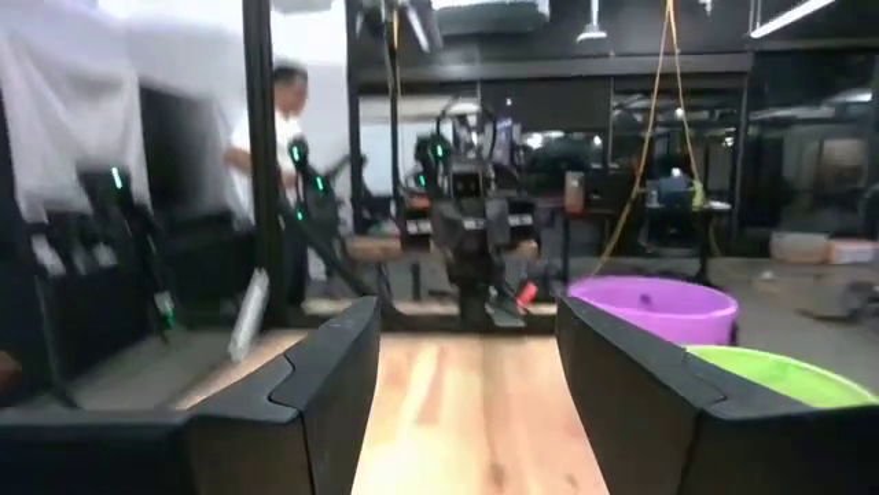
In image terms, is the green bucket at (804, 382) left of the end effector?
No.

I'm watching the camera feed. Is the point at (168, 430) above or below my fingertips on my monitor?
In the frame, the point at (168, 430) is below the fingertips.

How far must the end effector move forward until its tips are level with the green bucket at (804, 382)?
20.4 cm or so.

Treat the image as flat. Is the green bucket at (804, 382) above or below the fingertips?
In the image, the green bucket at (804, 382) is below the fingertips.

